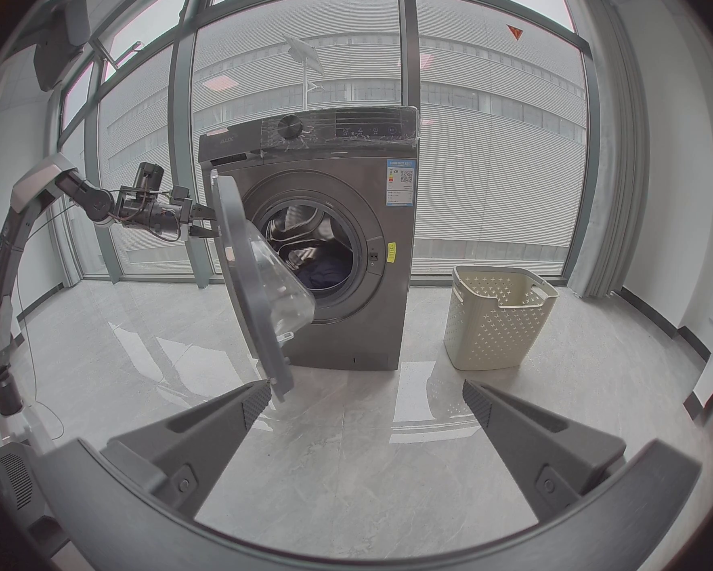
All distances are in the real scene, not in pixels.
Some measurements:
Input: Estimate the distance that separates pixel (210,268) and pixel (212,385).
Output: 1090 millimeters.
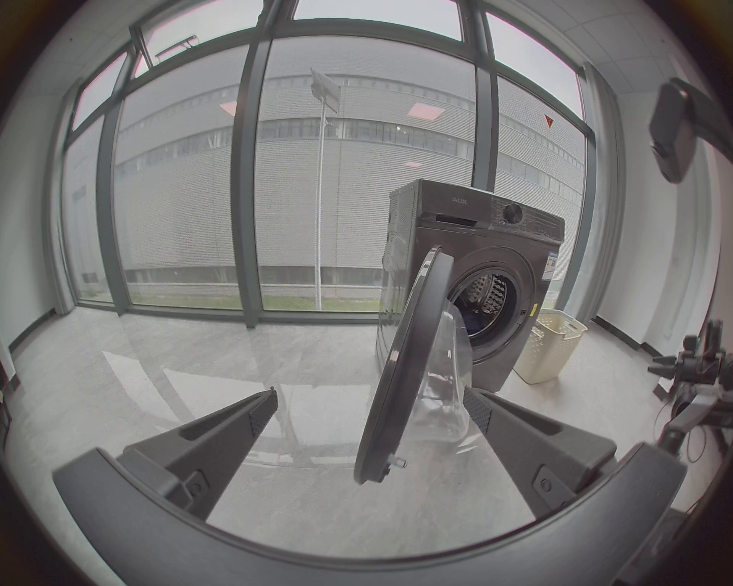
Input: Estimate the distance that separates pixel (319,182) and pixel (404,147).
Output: 553 millimeters.
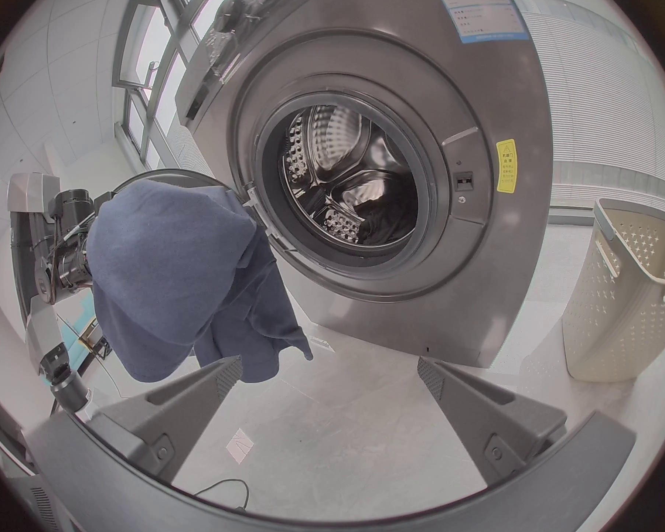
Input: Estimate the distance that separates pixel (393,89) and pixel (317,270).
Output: 376 millimeters.
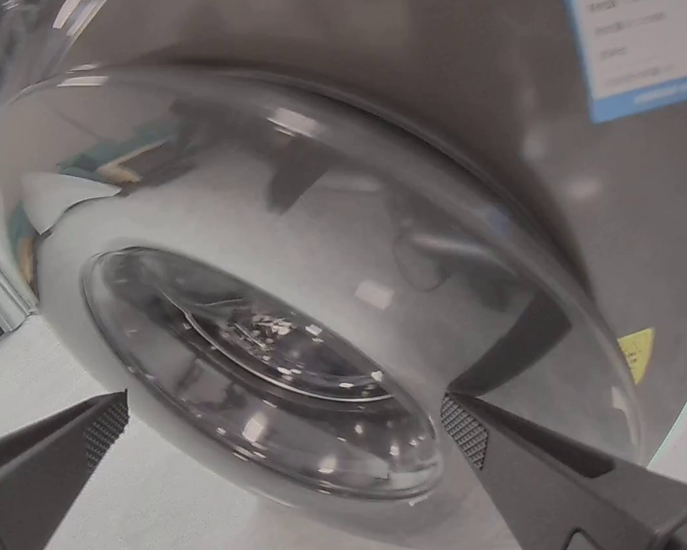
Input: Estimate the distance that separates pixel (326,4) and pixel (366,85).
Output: 28 millimeters.
